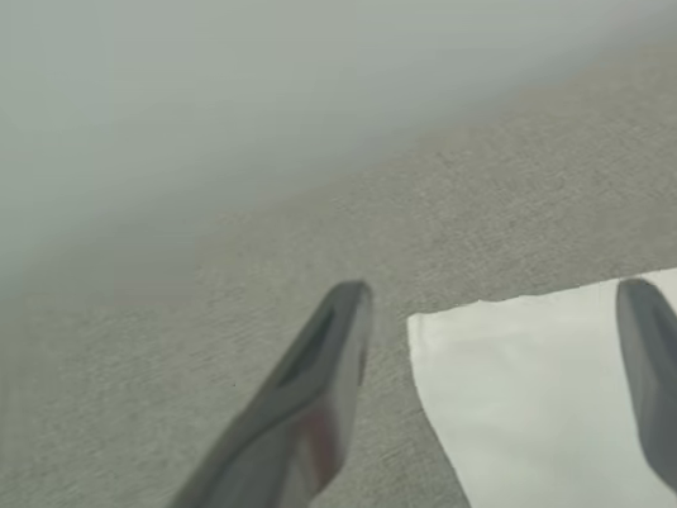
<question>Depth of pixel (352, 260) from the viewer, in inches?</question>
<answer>11.5 in</answer>
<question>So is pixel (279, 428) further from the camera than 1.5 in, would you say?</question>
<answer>yes</answer>
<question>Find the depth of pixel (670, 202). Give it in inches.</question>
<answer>9.9 in</answer>
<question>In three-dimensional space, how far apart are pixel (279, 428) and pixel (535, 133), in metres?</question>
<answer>0.269 m</answer>
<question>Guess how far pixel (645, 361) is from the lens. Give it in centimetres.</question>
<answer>8.0 cm</answer>
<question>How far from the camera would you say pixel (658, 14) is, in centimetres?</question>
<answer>47.2 cm</answer>
